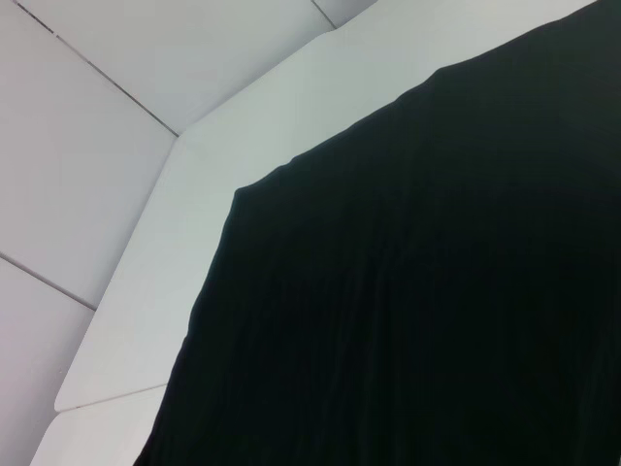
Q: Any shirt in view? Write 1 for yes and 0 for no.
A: 1
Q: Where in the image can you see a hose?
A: I can't spot any hose.
